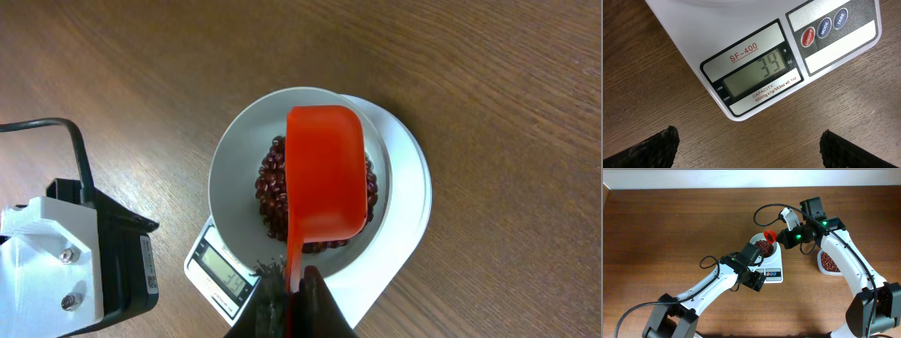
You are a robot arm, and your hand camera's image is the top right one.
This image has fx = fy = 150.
**Estimate depth: the display @ <752, 72>. Give it in mm. Leave out the unit.**
120

**Estimate depth: the surface at <682, 19>. Give it in mm. Leave out the unit.**
101

**Estimate depth: the surface at <617, 104>. Give it in mm. Leave out the unit.**
133

**Estimate depth: the surface at <620, 83>. Give it in mm. Leave out the unit.**
129

